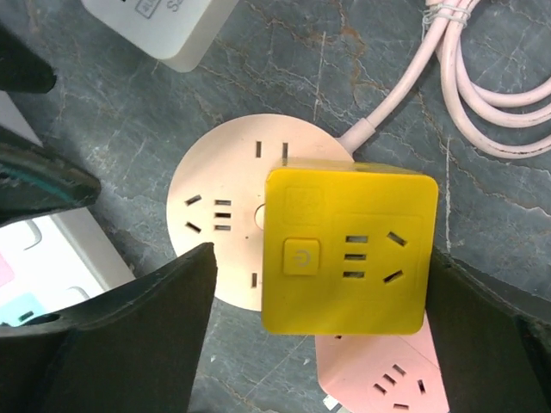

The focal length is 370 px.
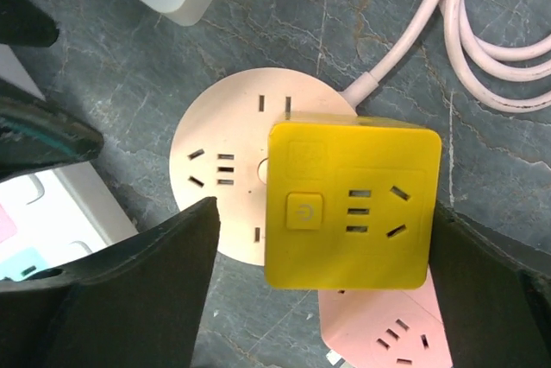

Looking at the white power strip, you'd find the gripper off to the right in this shot.
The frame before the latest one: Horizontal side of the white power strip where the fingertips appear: right
